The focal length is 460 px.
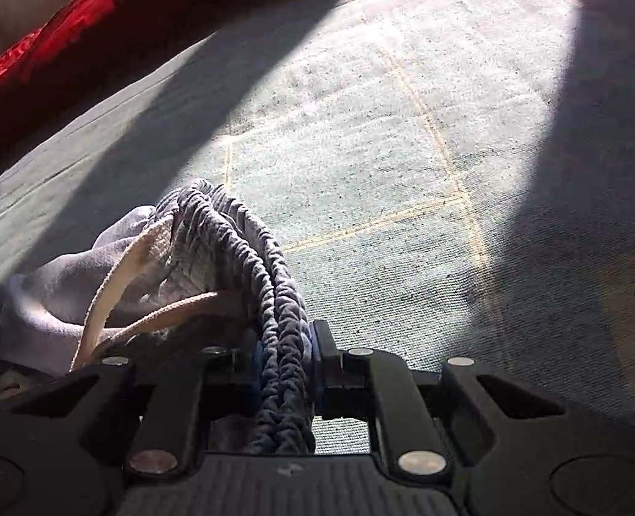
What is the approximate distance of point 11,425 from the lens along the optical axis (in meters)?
0.056

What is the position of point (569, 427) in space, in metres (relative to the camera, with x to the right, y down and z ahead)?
(0.041, 0.028, 0.062)

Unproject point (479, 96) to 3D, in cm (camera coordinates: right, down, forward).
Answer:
(11.6, -11.2, 29.3)

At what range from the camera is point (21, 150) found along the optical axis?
2.253ft

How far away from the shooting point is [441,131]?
289 millimetres

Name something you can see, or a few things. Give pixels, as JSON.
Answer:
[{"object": "cream drawstring", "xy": [122, 282]}, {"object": "bunched waistband", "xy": [244, 246]}]

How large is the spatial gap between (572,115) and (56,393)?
0.302 metres

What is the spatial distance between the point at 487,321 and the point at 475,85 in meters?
0.185

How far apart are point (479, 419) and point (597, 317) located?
6.05 inches

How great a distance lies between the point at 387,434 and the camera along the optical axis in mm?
66

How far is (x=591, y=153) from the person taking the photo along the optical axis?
230 millimetres

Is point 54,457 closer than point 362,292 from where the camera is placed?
Yes

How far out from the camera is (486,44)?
32.5 cm

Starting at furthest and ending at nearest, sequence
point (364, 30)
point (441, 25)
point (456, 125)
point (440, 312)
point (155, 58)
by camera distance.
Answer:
point (155, 58) > point (364, 30) > point (441, 25) > point (456, 125) > point (440, 312)

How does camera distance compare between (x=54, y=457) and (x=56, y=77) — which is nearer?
(x=54, y=457)

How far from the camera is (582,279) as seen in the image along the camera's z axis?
194mm

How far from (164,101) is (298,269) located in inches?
13.20

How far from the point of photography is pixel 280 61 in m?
0.431
